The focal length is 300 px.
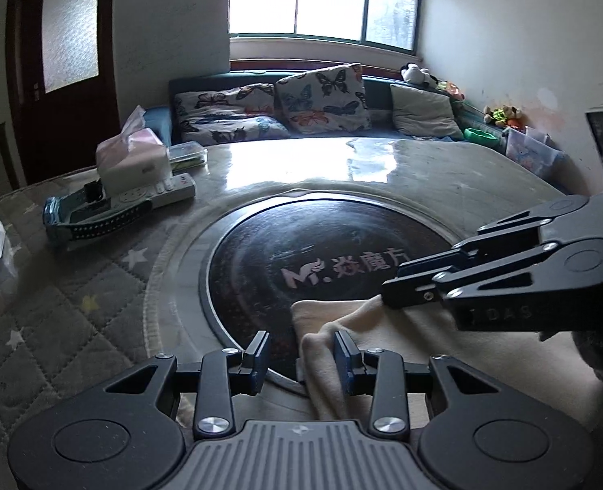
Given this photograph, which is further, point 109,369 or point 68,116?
point 68,116

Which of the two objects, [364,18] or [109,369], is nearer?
[109,369]

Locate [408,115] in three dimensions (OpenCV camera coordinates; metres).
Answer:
(0.809, -1.002, 2.068)

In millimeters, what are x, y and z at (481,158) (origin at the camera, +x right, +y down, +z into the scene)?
(403, -202, 576)

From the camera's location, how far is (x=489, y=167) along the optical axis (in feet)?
1.713

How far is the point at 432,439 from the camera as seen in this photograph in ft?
0.163

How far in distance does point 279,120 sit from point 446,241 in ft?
5.763

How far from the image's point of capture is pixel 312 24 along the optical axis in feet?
7.648

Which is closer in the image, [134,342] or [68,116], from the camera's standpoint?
[134,342]

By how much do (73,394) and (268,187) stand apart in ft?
0.970

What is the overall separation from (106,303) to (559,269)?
275 mm

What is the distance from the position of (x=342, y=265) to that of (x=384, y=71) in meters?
2.724

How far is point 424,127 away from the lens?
201.7cm

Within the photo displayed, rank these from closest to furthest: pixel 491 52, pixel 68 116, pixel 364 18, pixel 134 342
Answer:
pixel 134 342 < pixel 68 116 < pixel 491 52 < pixel 364 18

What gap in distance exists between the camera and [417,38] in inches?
103.61

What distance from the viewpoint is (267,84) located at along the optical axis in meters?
1.720

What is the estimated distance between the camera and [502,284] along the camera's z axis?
10.9 cm

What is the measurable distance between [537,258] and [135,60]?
85.48 inches

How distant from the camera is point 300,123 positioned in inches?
70.37

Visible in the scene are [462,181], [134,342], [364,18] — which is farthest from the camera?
[364,18]

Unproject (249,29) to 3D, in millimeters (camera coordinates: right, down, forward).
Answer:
(-465, -1950, 2186)

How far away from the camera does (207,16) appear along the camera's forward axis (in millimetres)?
1495

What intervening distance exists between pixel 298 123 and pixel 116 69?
4.220ft
